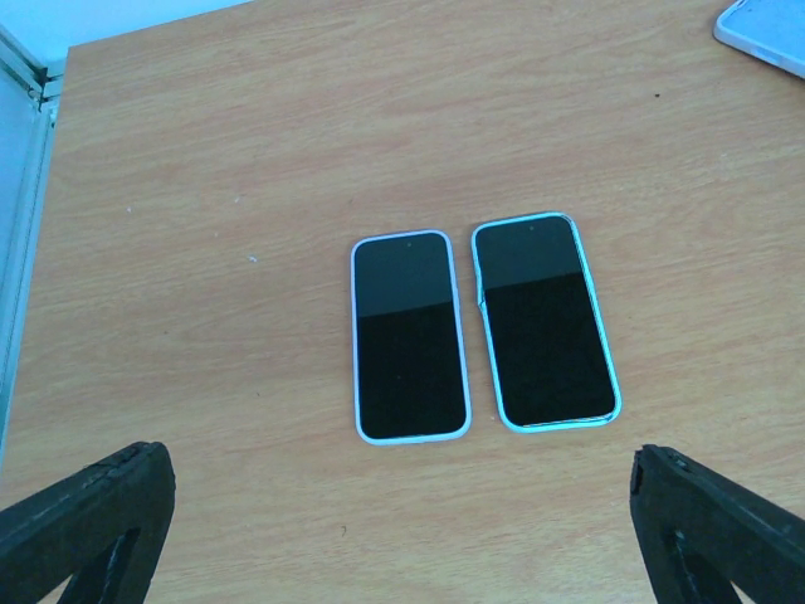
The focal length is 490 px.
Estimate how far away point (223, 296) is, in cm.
38.7
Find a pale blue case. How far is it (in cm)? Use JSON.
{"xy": [608, 418], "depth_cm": 30.3}
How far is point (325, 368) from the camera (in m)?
0.353
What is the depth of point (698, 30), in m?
0.415
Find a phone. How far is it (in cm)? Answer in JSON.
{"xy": [555, 383], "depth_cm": 31.7}
